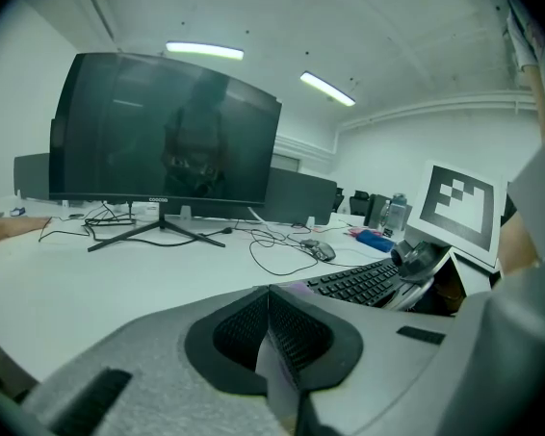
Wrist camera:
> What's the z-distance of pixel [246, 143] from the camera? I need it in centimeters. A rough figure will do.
39
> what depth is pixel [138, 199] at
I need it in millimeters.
267
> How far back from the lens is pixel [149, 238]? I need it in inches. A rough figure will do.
12
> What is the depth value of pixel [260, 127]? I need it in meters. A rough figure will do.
0.39
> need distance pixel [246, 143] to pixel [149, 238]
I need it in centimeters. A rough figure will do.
37
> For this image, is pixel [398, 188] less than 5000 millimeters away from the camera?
Yep
